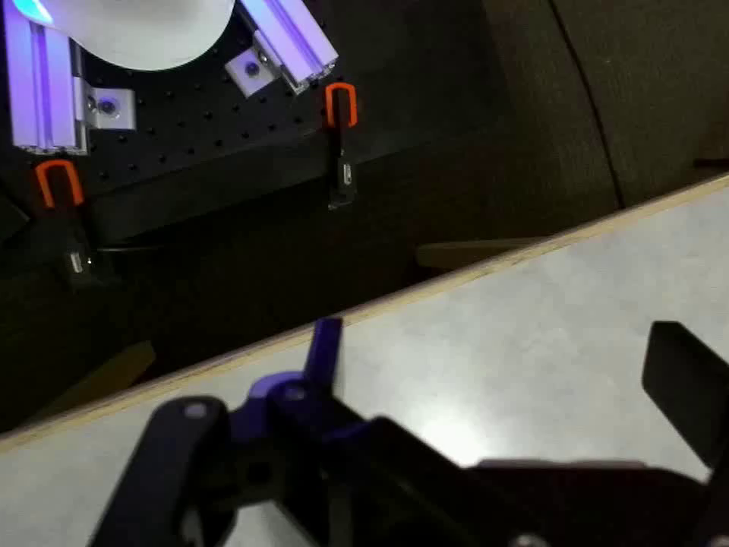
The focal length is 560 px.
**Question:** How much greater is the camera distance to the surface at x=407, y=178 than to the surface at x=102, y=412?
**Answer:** About 0.81 m

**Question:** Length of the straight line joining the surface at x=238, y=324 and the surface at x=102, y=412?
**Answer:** About 0.78 m

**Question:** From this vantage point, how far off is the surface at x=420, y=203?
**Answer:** About 1.32 m

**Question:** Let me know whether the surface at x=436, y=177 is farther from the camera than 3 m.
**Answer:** No

